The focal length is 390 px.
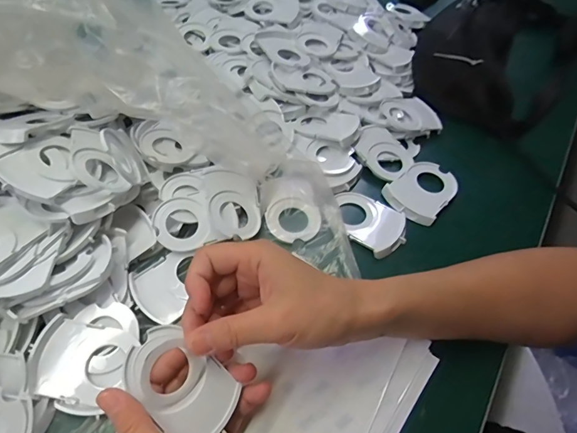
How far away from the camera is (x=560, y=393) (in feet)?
3.10

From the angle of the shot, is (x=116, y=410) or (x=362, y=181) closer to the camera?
(x=116, y=410)

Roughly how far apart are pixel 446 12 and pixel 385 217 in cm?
37.6

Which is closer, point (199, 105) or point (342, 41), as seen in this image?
point (199, 105)

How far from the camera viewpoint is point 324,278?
0.869 ft

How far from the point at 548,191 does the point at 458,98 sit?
0.15 m

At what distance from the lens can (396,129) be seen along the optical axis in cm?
46.3

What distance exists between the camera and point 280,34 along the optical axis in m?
0.51

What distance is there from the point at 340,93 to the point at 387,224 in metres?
0.18

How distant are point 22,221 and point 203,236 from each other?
0.481 ft

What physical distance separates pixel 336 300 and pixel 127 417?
140 millimetres

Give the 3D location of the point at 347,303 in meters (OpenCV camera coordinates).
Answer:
(0.037, 0.056, 0.255)

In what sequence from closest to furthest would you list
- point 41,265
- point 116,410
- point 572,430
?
1. point 116,410
2. point 41,265
3. point 572,430

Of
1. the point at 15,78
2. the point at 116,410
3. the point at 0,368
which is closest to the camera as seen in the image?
the point at 116,410

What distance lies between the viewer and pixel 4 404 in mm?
250

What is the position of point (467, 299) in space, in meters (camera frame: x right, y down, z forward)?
(0.125, 0.058, 0.285)

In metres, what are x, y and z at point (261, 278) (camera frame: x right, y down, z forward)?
(-0.018, 0.041, 0.258)

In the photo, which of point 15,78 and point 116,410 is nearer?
point 116,410

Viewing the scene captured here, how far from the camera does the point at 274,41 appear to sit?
0.50 metres

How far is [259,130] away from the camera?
16.94 inches

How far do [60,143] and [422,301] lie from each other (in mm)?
321

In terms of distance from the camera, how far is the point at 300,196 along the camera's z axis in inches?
15.73

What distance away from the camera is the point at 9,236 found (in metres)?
0.29
